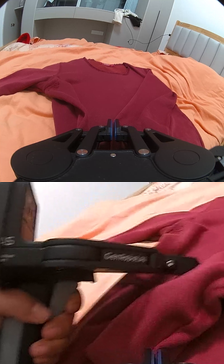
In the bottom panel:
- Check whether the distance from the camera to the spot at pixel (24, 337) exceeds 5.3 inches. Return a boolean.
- true
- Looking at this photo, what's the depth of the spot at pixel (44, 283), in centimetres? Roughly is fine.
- 20 centimetres
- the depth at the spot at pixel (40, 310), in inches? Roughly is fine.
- 8 inches
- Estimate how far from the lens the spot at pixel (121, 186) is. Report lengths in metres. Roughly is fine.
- 2.05 metres
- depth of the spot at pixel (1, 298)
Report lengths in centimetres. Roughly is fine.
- 19 centimetres
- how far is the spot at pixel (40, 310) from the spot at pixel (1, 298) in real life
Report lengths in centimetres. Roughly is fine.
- 4 centimetres
